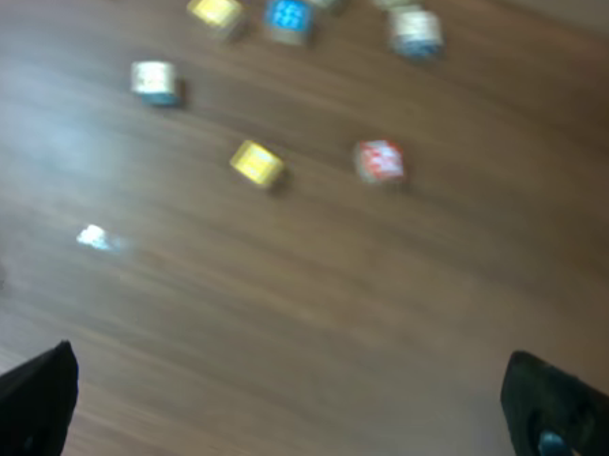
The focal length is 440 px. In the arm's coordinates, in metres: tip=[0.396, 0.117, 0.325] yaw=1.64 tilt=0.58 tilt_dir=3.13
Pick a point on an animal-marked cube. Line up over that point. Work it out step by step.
Animal-marked cube: pixel (153, 74)
Where the gripper would land: (273, 296)
Gap right in the picture ≈ -0.119 m
Gap up in the picture ≈ 0.212 m
Picture right, in the arm's axes = (cos(yaw), sin(yaw)) = (cos(1.64), sin(1.64)) = (-0.069, 0.998)
Picture up, in the arm's axes = (-sin(yaw), cos(yaw)) = (-0.998, -0.069)
Move = gap right * picture right + gap up * picture up = -0.119 * (-0.069, 0.998) + 0.212 * (-0.998, -0.069) = (-0.203, -0.133) m
Goal = tip + move = (0.396, 0.117) + (-0.203, -0.133) = (0.193, -0.016) m
Distance to move = sqrt((-0.203)^2 + (-0.133)^2) = 0.243 m
Already lined up (within 0.02 m)? 0.243 >= 0.02, so no
